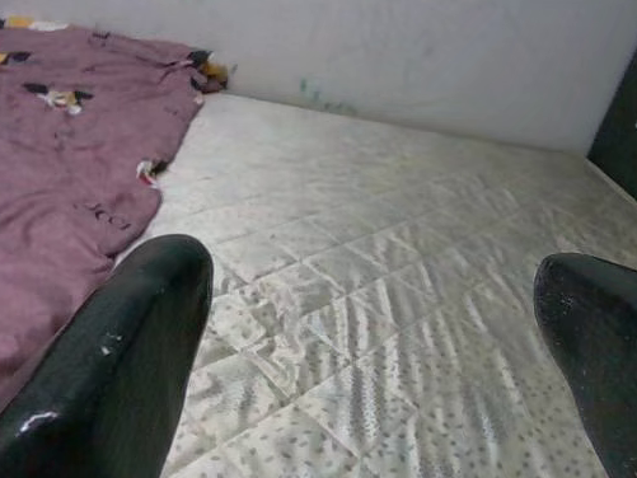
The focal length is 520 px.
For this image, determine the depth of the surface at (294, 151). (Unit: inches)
44.2 inches
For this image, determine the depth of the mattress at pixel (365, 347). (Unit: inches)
25.6 inches
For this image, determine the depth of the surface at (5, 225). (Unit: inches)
27.5 inches
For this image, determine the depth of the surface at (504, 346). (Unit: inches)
27.5 inches
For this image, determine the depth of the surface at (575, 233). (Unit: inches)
40.9 inches
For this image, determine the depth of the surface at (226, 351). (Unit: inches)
23.9 inches
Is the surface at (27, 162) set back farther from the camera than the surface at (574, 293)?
yes
